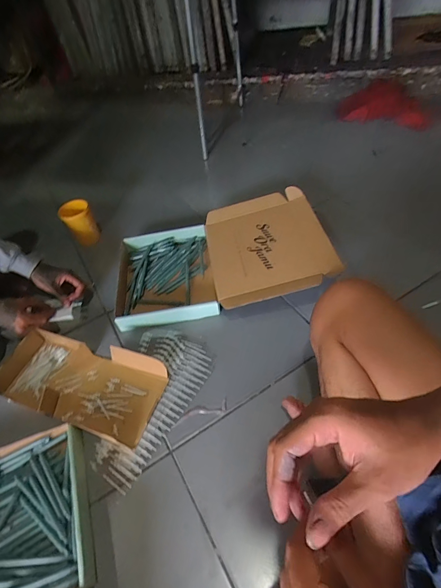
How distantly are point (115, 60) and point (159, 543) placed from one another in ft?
6.50

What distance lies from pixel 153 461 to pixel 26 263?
556mm

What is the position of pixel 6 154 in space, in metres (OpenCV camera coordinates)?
(-0.801, -0.520, 1.184)

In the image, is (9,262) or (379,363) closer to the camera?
(379,363)

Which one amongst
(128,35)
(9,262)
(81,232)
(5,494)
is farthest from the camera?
(128,35)

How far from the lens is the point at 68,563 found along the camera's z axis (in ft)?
1.58

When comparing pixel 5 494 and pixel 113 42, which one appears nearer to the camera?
pixel 5 494

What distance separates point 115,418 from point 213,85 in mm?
1456

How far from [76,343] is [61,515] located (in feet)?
1.12

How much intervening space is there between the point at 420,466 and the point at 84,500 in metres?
0.57

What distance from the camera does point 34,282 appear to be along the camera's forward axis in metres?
0.79

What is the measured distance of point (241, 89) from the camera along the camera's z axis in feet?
4.63

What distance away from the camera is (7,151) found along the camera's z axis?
1192 millimetres

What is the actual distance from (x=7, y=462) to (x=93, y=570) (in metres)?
0.25

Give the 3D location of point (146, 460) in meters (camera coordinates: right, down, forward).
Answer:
(-0.141, 0.315, 0.601)

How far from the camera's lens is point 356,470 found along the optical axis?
0.754 feet

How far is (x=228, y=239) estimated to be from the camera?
35.12 inches

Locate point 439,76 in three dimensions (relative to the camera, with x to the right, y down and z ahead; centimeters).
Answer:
(88.8, -88.6, 128.8)

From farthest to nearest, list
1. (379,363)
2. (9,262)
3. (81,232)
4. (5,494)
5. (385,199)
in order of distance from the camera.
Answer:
1. (385,199)
2. (81,232)
3. (9,262)
4. (5,494)
5. (379,363)

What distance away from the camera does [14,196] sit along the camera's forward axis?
1173mm

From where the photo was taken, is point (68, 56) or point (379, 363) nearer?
point (379, 363)

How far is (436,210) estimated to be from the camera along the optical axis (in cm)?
130.1

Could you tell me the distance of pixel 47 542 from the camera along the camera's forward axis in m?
0.51
